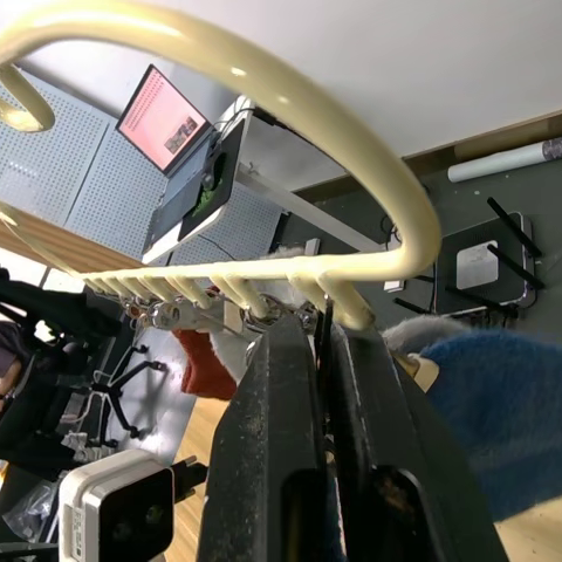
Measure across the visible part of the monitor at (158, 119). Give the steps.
Physical span ≈ 25.4 cm
Edges: (132, 95), (191, 150)
Span in the image = √((191 − 132)² + (150 − 95)²) = 81 px
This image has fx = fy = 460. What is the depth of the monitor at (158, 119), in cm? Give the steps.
Distance from the camera = focal length × physical span ÷ span in the image = 460 × 25.4 ÷ 81 = 144.2 cm
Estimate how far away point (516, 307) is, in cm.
109.9
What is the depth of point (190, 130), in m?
1.421
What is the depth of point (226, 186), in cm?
112.6
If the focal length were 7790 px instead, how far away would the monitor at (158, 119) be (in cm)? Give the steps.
Distance from the camera = focal length × physical span ÷ span in the image = 7790 × 25.4 ÷ 81 = 2442.8 cm
